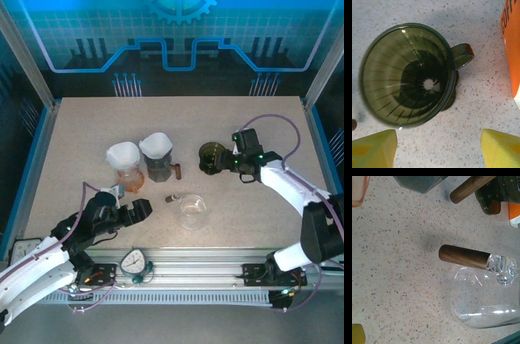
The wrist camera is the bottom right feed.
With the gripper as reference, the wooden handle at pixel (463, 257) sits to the right.
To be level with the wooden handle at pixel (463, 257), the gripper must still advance 11.2 cm.
